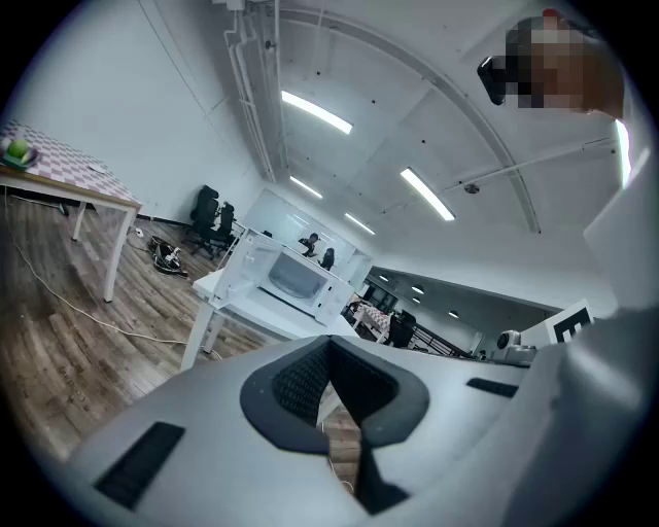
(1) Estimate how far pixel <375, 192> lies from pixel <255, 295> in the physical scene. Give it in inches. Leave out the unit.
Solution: 198.1
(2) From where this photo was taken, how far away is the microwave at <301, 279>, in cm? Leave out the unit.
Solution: 98.3
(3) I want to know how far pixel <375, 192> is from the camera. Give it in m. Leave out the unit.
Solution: 4.702
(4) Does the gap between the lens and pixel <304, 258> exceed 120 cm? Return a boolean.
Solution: False
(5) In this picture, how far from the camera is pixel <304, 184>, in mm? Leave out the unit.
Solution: 4932
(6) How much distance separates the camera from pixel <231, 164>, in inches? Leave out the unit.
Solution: 128.5
